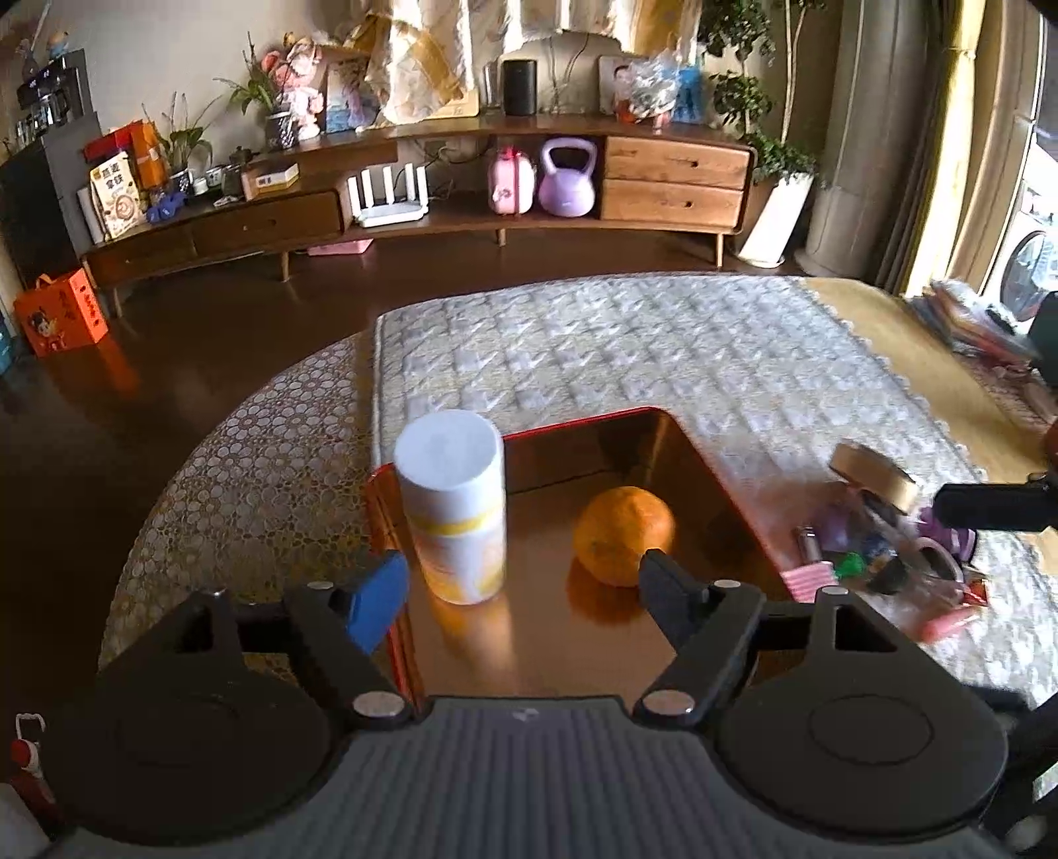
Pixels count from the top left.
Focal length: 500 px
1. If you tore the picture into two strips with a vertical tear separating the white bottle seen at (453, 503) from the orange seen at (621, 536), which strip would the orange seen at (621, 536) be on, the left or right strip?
right
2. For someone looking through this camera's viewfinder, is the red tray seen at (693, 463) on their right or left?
right
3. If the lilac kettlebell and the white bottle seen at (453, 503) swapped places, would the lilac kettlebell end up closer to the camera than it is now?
yes
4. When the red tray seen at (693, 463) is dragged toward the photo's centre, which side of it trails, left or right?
right
